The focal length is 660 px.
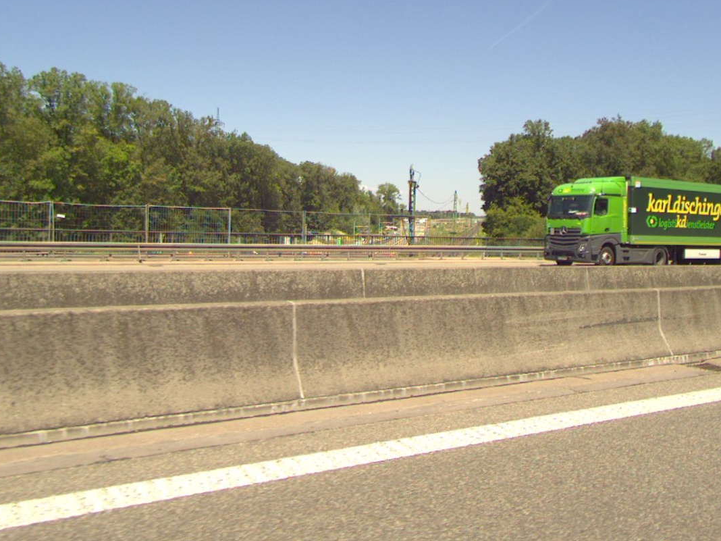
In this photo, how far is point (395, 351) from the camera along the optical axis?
6.23 meters

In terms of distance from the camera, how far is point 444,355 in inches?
254

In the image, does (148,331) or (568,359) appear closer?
(148,331)

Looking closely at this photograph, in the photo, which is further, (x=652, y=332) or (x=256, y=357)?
(x=652, y=332)

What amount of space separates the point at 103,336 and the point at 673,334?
22.5 ft

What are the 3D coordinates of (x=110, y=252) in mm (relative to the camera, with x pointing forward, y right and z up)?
(25025, -9678, 679)

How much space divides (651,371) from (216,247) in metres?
21.7

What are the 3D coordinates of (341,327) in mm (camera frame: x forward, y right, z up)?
(5935, -174, -479)

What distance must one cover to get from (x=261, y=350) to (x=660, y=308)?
17.9ft

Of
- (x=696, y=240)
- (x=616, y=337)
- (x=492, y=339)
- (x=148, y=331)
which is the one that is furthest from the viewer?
(x=696, y=240)

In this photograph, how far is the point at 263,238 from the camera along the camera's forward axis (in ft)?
89.1

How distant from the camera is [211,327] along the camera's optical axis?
5.26m

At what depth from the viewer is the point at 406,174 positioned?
133ft

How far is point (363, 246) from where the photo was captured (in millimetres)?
31097

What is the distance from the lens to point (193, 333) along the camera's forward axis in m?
5.16

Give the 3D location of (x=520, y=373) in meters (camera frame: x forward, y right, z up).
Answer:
(6.93, 1.59, -0.99)

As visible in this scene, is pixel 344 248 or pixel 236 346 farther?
pixel 344 248

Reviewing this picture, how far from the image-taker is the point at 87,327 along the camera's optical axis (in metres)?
4.75

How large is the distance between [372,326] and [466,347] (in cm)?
113

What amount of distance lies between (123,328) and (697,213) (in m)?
34.0

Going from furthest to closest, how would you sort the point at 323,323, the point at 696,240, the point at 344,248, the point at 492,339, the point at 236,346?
the point at 696,240
the point at 344,248
the point at 492,339
the point at 323,323
the point at 236,346

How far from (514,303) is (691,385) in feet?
5.88

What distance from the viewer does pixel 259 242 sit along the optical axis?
26.9 metres
